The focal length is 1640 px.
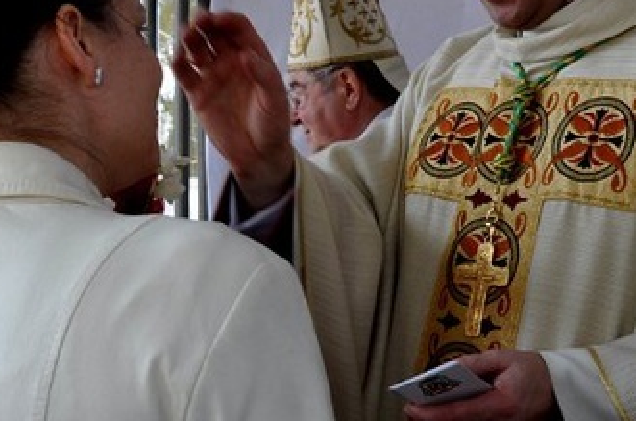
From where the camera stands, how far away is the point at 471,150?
2.39m

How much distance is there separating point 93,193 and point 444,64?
1200 millimetres

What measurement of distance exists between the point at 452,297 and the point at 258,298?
104cm

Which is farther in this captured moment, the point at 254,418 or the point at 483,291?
the point at 483,291

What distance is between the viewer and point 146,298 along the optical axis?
131 cm

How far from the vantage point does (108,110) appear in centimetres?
149

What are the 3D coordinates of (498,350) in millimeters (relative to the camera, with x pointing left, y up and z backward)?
(-220, -171, -2029)

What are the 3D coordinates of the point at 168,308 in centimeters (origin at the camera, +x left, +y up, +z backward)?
(12, -8, -130)

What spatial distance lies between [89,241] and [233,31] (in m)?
0.76

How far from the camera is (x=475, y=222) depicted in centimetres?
234

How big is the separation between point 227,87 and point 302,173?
21cm

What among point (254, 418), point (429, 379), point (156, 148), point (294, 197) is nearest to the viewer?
point (254, 418)

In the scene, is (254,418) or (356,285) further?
(356,285)

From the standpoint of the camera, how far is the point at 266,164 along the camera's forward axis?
2.21 m

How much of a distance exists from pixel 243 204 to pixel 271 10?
70.0 inches

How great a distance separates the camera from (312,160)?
249 centimetres

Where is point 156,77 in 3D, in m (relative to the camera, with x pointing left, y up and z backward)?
(0.15, 0.13, -1.56)

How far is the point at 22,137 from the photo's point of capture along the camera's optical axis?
1.46 metres

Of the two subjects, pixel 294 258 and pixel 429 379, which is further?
pixel 294 258

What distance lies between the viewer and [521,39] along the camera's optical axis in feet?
7.82

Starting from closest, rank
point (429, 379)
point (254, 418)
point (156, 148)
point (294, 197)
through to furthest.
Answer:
point (254, 418)
point (156, 148)
point (429, 379)
point (294, 197)

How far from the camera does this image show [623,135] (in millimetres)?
2240

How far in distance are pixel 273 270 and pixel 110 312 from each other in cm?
14
